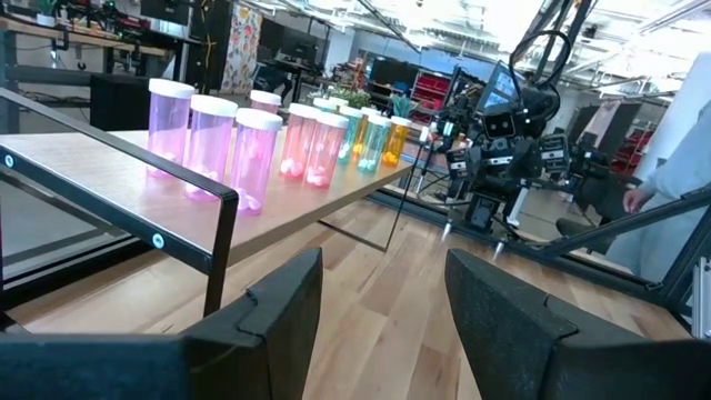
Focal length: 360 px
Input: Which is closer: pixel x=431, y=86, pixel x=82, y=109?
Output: pixel x=82, y=109
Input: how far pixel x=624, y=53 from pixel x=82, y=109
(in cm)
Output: 532.0 centimetres
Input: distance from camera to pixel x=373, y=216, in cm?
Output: 71.7 centimetres
